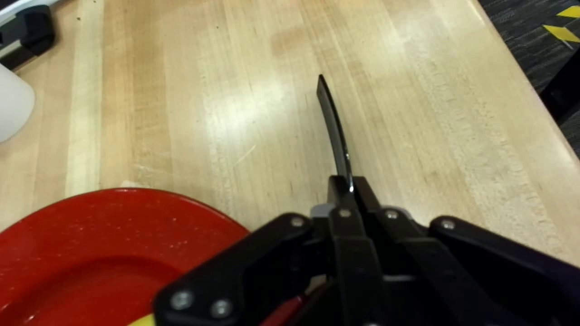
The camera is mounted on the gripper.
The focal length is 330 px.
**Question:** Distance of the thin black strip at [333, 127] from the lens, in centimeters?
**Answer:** 18.2 cm

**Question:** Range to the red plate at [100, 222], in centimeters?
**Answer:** 18.1 cm

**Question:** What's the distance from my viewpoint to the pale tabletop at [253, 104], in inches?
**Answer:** 8.5 in

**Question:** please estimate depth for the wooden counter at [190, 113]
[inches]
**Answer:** 8.8 in

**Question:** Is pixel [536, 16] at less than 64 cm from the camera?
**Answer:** no

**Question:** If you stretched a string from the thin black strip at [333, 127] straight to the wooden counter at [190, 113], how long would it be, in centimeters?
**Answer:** 10.1 cm

